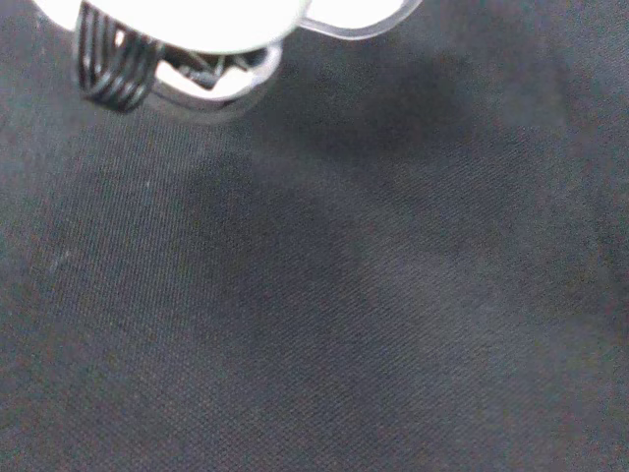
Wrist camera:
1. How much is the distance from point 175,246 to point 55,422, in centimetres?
4.0 cm.
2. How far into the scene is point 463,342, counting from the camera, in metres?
0.125 m.
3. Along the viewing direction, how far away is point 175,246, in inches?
5.0 in.
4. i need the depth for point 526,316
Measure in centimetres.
13.0 cm.
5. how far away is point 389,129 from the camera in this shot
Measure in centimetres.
15.1 cm.
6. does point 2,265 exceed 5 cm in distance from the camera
Yes.
